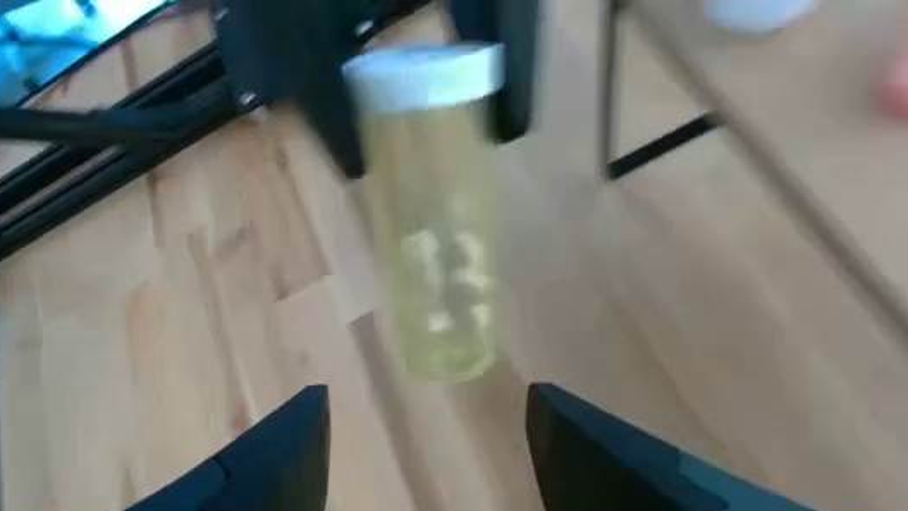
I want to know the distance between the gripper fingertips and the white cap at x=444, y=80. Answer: approximately 0.059 m
